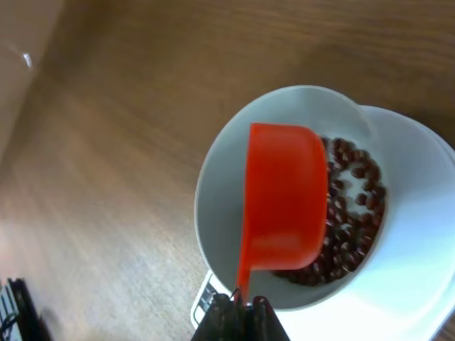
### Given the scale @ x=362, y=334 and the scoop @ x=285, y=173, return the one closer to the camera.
I'd say the scoop.

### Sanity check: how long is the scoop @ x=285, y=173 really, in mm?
It's about 59 millimeters long.

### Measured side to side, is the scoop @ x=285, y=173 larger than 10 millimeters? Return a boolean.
true

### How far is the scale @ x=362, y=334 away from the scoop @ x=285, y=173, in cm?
roughly 11.8 centimeters

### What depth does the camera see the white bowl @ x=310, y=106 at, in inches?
I'd estimate 7.6 inches.

